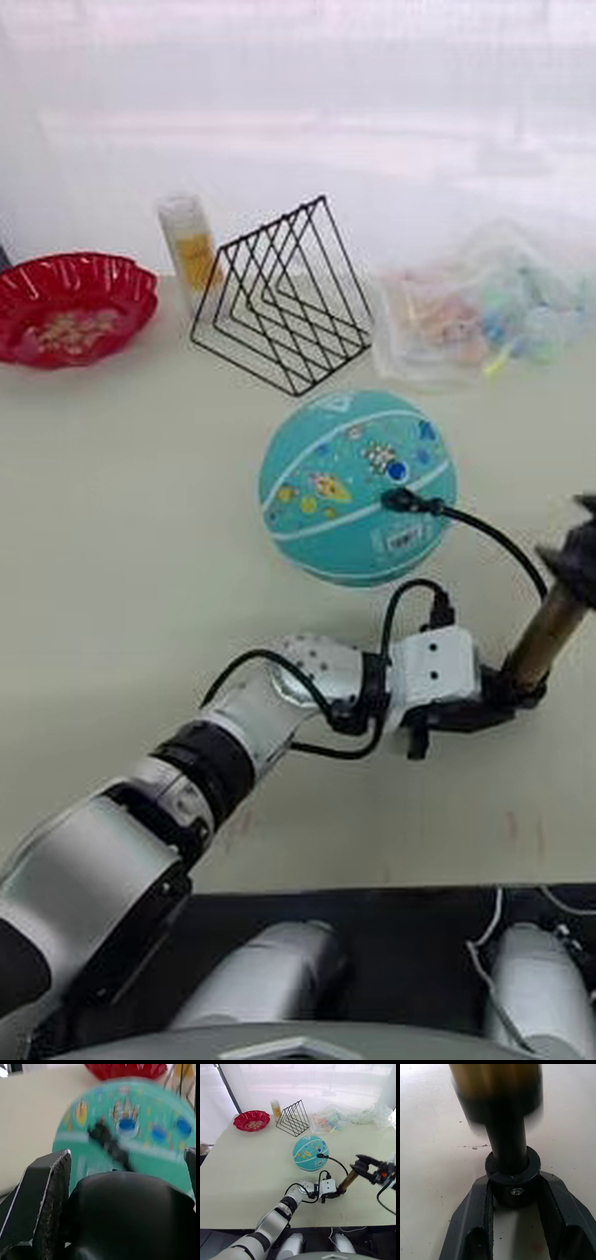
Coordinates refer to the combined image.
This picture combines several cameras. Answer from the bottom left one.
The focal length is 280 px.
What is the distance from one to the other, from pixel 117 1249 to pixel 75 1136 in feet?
0.691

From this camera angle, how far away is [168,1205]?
7.7 centimetres

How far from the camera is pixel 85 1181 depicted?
0.280 ft

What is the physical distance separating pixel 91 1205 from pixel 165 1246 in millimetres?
21

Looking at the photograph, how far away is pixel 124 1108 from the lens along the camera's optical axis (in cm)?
26.7

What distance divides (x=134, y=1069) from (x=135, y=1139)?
68.1 centimetres

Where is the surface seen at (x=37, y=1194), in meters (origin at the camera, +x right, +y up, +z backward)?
(-0.015, -0.008, -0.069)

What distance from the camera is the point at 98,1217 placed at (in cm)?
7.3

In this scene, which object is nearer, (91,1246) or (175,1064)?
(91,1246)

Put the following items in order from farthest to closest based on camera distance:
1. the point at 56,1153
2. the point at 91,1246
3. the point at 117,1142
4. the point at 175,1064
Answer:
the point at 175,1064 > the point at 117,1142 > the point at 56,1153 > the point at 91,1246

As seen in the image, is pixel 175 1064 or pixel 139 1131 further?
pixel 175 1064

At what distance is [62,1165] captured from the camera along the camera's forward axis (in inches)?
3.52

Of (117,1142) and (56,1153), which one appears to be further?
(117,1142)

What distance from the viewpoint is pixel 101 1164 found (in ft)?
0.842

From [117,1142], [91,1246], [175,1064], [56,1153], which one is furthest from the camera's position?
[175,1064]

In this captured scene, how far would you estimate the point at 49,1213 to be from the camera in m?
0.071

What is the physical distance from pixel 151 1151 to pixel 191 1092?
521mm

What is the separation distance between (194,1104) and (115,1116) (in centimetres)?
43.1

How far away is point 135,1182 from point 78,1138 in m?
0.192

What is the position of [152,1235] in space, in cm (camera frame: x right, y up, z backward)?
(1.3, -1.8, -7.0)

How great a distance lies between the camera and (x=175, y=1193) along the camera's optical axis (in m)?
0.081

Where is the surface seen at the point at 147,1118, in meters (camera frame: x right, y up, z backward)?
(0.047, 0.041, -0.262)

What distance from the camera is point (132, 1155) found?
25.1cm
